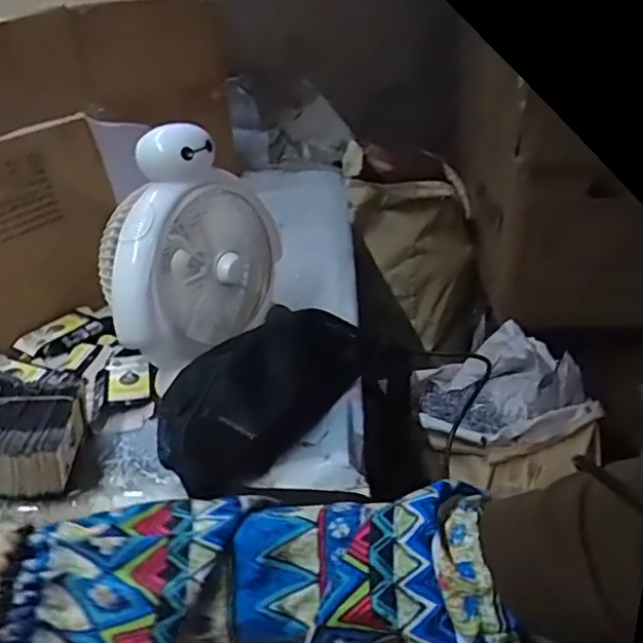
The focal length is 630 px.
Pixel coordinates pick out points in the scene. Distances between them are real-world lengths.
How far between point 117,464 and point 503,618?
17.85 inches

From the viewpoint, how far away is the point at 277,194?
3.961ft

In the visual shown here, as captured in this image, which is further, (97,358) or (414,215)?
(414,215)

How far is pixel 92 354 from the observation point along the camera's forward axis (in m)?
0.776

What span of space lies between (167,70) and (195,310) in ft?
2.128

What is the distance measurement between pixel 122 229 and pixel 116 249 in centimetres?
2.2

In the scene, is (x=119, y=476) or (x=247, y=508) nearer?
(x=247, y=508)

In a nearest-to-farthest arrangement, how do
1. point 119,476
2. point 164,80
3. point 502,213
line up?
point 119,476, point 502,213, point 164,80

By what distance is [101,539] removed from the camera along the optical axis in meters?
0.328

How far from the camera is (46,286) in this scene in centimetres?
82.9

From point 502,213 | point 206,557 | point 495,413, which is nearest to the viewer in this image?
point 206,557

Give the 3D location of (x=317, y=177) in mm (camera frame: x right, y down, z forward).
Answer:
(-7, -297, 1291)

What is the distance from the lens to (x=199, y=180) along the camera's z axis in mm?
688

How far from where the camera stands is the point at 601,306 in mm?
1039

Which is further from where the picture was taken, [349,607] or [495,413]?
[495,413]

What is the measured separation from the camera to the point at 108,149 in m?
0.869

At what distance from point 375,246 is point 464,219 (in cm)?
18.3

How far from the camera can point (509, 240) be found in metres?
1.129

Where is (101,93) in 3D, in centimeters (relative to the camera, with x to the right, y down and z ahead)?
(-43.6, -45.0, 124.0)

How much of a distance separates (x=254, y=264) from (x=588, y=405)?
603 millimetres

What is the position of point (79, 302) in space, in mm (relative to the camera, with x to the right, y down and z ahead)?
(-328, -26, 850)

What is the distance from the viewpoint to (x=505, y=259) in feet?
3.877

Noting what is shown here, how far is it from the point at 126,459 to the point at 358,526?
0.379 m
